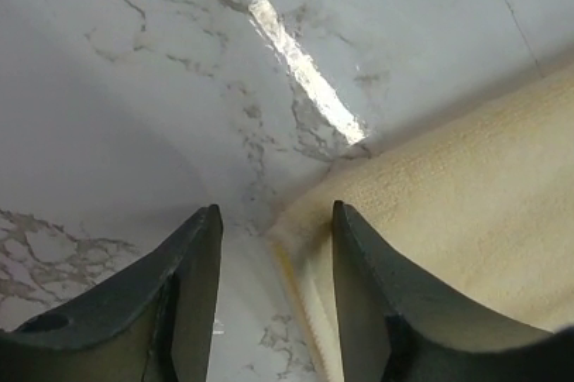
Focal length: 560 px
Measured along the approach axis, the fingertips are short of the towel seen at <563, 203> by 24 mm.
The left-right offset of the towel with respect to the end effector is 100 mm to the right.
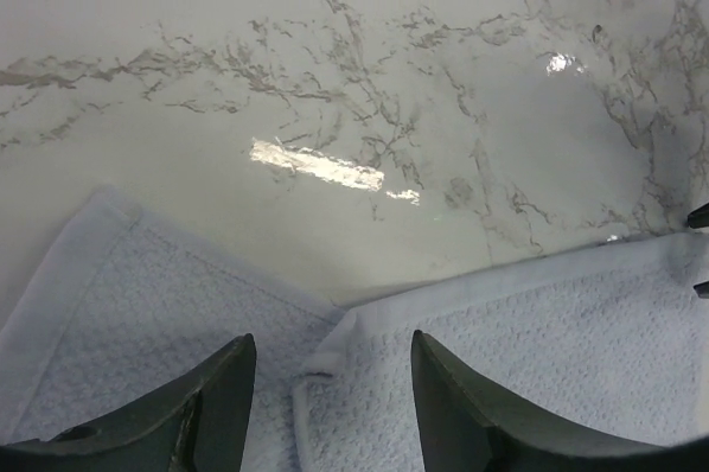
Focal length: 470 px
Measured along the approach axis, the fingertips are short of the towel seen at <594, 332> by 45 mm.
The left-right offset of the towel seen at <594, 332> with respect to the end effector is 128 mm to the right.
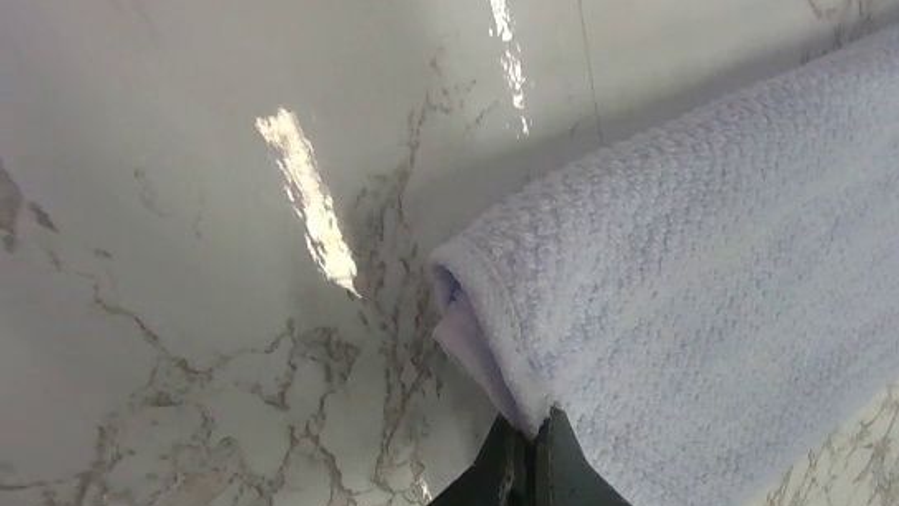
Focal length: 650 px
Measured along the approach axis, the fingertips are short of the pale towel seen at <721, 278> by 44 mm.
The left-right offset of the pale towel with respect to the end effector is 51 mm to the right.
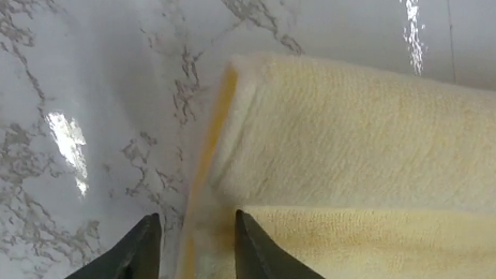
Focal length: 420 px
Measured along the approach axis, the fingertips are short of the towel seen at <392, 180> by 8 mm.
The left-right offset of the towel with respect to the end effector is 68 mm to the right.
